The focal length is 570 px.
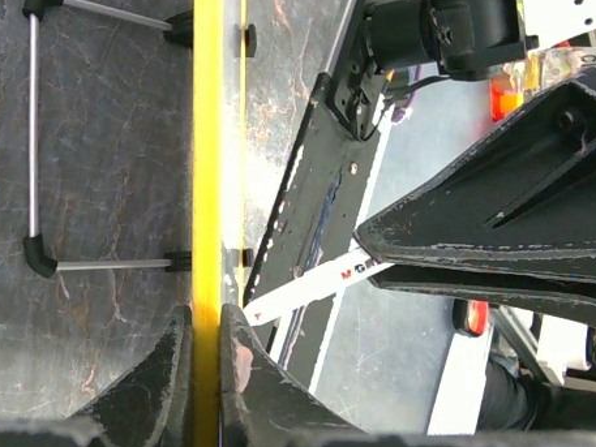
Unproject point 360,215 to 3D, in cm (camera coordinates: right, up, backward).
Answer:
(6.0, 0.7, -58.4)

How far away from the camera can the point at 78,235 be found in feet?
1.037

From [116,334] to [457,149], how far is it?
1.886 ft

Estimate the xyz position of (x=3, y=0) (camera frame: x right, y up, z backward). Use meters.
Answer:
(-0.153, 0.117, -0.277)

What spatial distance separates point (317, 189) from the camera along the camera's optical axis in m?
0.522

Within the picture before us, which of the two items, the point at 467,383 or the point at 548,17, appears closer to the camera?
the point at 548,17

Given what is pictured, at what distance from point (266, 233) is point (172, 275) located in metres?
0.109

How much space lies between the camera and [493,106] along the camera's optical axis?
893 millimetres

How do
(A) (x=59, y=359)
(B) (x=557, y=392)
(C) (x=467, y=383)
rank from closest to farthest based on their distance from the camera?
(A) (x=59, y=359)
(C) (x=467, y=383)
(B) (x=557, y=392)

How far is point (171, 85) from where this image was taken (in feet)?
1.229

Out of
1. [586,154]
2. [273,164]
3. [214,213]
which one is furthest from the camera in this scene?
[273,164]

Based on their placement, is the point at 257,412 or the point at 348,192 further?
the point at 348,192

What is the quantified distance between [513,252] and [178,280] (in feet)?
0.854

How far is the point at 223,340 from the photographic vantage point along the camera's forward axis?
0.117 metres

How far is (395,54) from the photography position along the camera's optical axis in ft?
1.816

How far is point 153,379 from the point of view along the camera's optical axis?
9.2 cm

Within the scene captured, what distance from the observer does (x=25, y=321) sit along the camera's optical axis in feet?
0.947

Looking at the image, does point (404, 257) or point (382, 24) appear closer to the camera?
point (404, 257)

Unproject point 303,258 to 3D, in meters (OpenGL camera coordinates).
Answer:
(0.003, -0.032, -0.506)

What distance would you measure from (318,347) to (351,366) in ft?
0.222

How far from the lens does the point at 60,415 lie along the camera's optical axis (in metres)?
0.308

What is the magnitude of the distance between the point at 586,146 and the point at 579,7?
344mm

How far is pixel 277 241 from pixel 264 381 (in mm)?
383
